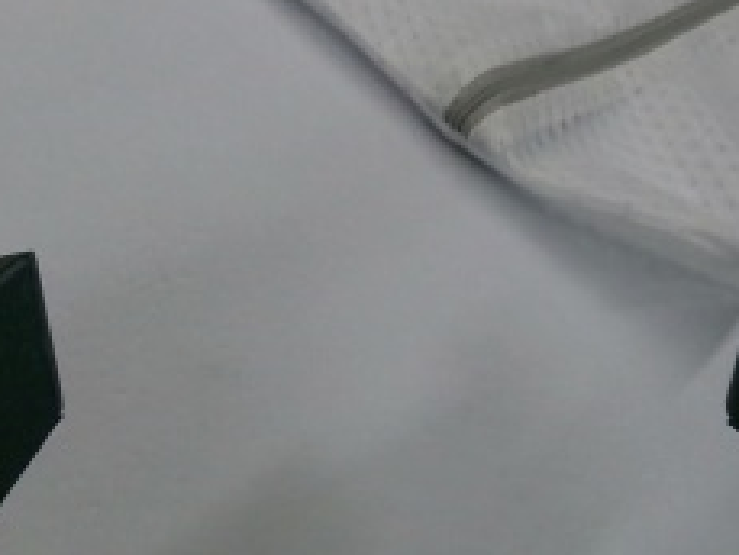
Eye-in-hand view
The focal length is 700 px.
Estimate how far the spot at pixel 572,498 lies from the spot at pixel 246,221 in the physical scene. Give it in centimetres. Around 10.3 centimetres
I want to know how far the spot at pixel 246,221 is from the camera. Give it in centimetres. Around 18.2 centimetres
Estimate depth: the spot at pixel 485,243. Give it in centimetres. Around 18.6 centimetres
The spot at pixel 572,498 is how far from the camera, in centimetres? Around 14.8 centimetres
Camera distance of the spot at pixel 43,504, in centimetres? Around 13.3 centimetres
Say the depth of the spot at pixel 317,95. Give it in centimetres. Around 21.5 centimetres
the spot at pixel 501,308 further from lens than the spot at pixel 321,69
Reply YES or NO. NO
